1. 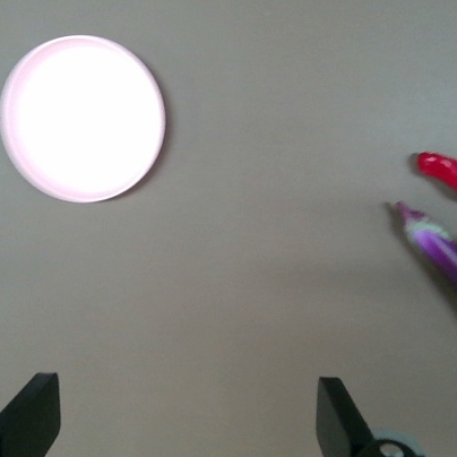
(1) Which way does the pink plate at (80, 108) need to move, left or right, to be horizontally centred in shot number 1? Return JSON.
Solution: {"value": "right"}
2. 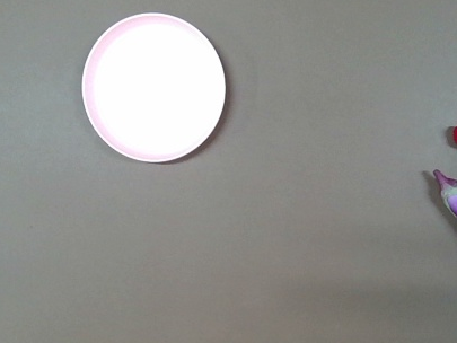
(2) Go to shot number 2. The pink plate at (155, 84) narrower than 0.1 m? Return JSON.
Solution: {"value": false}
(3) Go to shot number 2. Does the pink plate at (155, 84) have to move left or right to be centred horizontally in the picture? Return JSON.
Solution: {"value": "right"}
